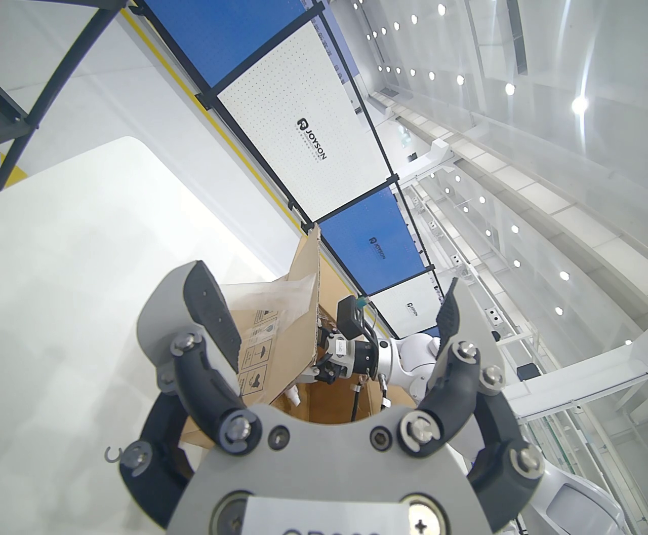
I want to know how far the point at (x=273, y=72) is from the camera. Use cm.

That's 191.2 centimetres.

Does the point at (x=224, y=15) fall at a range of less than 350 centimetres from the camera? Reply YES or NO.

YES.

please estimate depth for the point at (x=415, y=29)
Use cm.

Estimated at 572.1 centimetres.

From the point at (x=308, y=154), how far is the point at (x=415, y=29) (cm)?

I get 645.0 centimetres.

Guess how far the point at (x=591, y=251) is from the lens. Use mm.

Estimated at 3914 millimetres.

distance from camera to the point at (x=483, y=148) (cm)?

About 585.5 centimetres from the camera.

